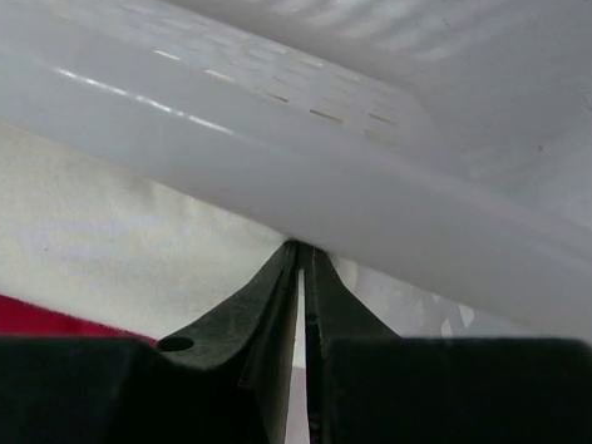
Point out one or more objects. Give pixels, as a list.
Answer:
- basket (473,233)

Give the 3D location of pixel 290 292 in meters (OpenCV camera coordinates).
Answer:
(-0.001, 0.015, 0.103)

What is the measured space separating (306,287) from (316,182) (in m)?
0.04

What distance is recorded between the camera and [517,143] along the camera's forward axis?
0.15 metres

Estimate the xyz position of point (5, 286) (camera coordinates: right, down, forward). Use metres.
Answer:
(-0.095, 0.021, 0.166)

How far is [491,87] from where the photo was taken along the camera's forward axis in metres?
0.14

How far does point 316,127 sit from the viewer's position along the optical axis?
140mm

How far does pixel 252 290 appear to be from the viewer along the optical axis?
10.5cm

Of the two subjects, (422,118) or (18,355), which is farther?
(422,118)

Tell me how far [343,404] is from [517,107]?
134 mm

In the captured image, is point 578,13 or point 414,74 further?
point 414,74

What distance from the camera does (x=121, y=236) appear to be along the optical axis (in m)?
0.15

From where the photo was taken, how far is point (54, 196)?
0.15 metres

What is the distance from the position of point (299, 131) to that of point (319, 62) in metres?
0.03

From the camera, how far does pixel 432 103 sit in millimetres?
148

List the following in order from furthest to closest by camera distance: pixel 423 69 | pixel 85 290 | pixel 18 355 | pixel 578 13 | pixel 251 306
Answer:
1. pixel 85 290
2. pixel 423 69
3. pixel 578 13
4. pixel 251 306
5. pixel 18 355

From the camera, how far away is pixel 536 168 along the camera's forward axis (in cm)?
15.2
